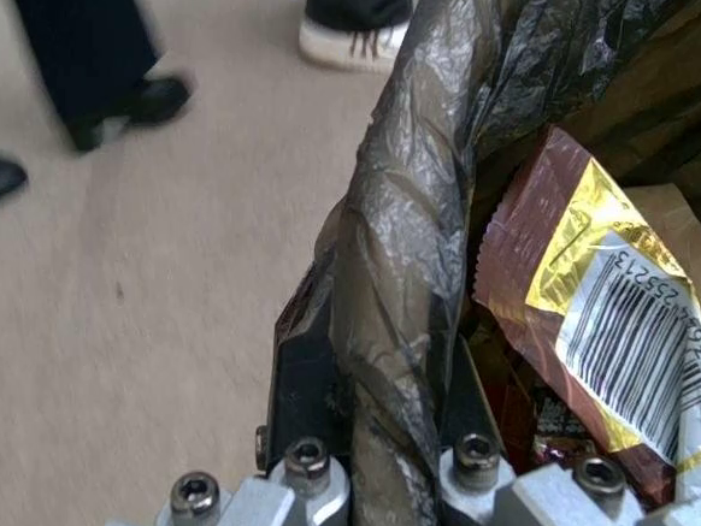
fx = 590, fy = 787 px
Tell me which of the spot at (29,146) and the spot at (543,6) is more distant from the lens. Use a full sentence. -> Of the two, the spot at (29,146) and the spot at (543,6), the farther is the spot at (29,146).
What depth does the camera see the spot at (511,94) at? Answer in cm. Tell me briefly. -> The depth at the spot at (511,94) is 17.3 cm.
What distance is the spot at (57,341) from the camera at? Answer in cm. Use a full sentence. -> In camera coordinates, the spot at (57,341) has a depth of 66.7 cm.
How far do you reckon the spot at (21,102) is from the spot at (29,146)? Answer in cm. Use a full sentence. -> The Euclidean distance from the spot at (21,102) to the spot at (29,146) measures 10.9 cm.
How far off is the spot at (58,232) from whoever took this picture? Answer in cm. Use a full sentence. -> The spot at (58,232) appears at a camera distance of 77.4 cm.
What's the camera's distance to the spot at (11,293)? Answer in cm. Use a full sentence. -> The camera sees the spot at (11,293) at a depth of 70.5 cm.
